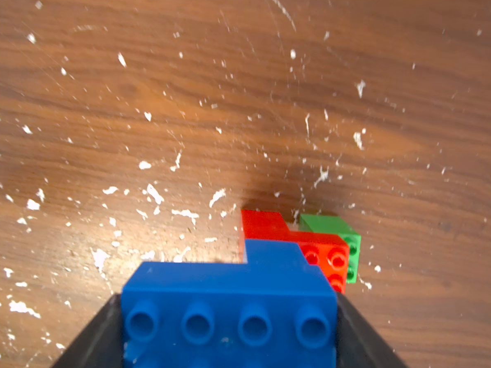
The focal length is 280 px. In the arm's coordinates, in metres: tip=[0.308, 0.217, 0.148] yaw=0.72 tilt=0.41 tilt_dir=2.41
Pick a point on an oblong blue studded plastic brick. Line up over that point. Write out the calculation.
Oblong blue studded plastic brick: at (198, 317)
Spot straight below the gripper: (220, 312)
Error right in the picture ≈ -0.005 m
Error up in the picture ≈ 0.008 m
Picture right, in the arm's axes = (cos(yaw), sin(yaw)) = (cos(0.72), sin(0.72)) = (0.752, 0.659)
Picture up, in the arm's axes = (-sin(yaw), cos(yaw)) = (-0.659, 0.752)
Move = error right × picture right + error up × picture up = -0.005 × (0.752, 0.659) + 0.008 × (-0.659, 0.752) = (-0.009, 0.003) m
Goal = tip + move = (0.308, 0.217) + (-0.009, 0.003) = (0.299, 0.220) m
Distance to move = √((-0.009)² + 0.003²) = 0.009 m
Lined up already (within 0.02 m)? 0.009 < 0.02, so yes
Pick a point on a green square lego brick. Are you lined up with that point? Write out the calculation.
Green square lego brick: at (327, 225)
Spot straight below the gripper: (220, 312)
Error right in the picture ≈ 0.075 m
Error up in the picture ≈ -0.004 m
Picture right, in the arm's axes = (cos(yaw), sin(yaw)) = (cos(0.72), sin(0.72)) = (0.752, 0.659)
Picture up, in the arm's axes = (-sin(yaw), cos(yaw)) = (-0.659, 0.752)
Move = error right × picture right + error up × picture up = 0.075 × (0.752, 0.659) + (-0.004) × (-0.659, 0.752) = (0.059, 0.046) m
Goal = tip + move = (0.308, 0.217) + (0.059, 0.046) = (0.367, 0.263) m
Distance to move = √(0.059² + 0.046²) = 0.075 m
Lined up (within 0.02 m)? 0.075 ≥ 0.02, so no
